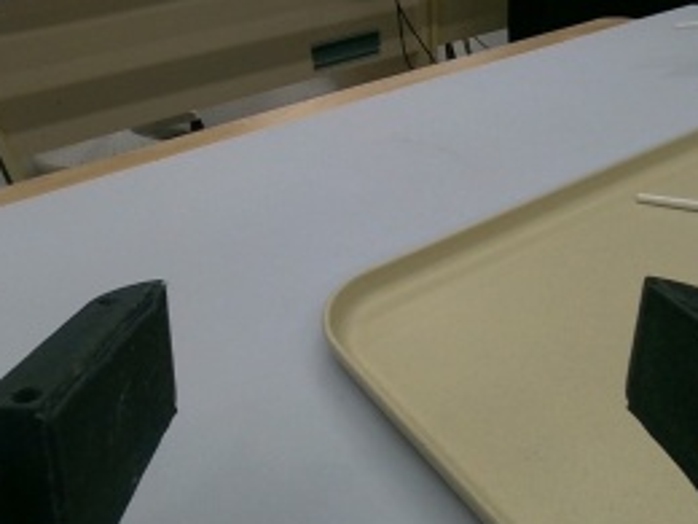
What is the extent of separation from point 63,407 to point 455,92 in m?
0.46

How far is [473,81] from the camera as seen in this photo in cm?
49.3

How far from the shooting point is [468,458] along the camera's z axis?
0.596 feet

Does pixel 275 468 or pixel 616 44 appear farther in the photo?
pixel 616 44

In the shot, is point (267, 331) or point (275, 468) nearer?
point (275, 468)

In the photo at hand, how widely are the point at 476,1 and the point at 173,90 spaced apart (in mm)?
869

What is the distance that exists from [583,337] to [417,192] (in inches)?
5.65

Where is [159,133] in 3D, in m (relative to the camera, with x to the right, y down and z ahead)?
(-0.464, -0.316, 1.427)

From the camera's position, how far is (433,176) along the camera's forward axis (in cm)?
35.3

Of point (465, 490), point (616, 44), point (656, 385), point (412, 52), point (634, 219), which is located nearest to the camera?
point (656, 385)

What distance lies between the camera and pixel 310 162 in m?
0.39

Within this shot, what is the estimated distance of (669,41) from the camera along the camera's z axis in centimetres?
53.6

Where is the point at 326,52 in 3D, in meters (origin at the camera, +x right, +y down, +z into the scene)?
(-0.059, -0.535, 1.502)

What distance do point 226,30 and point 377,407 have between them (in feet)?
4.35

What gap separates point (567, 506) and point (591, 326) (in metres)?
0.08

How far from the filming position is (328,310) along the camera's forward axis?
0.23 m

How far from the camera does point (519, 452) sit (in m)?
0.18

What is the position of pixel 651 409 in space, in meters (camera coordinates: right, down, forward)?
(0.049, 0.024, 0.094)

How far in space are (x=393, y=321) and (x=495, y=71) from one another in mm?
352

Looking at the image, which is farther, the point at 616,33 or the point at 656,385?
the point at 616,33

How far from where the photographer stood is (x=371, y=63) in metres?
1.58

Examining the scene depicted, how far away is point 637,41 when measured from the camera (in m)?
0.55

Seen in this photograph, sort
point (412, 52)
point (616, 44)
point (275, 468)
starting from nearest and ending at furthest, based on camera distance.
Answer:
point (275, 468)
point (616, 44)
point (412, 52)
